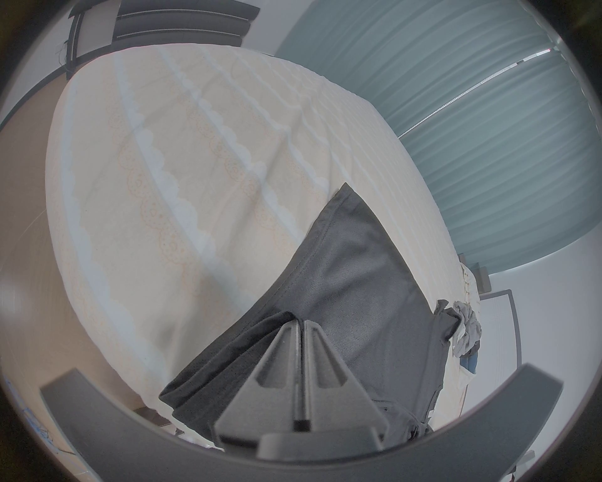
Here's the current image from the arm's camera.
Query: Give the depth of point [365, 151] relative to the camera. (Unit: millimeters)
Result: 344
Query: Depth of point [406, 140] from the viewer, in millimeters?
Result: 1085
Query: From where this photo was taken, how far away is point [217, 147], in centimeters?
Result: 13.2
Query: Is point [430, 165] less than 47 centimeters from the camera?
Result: Nope
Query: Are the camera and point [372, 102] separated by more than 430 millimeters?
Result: Yep
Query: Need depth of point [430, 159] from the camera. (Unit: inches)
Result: 41.2
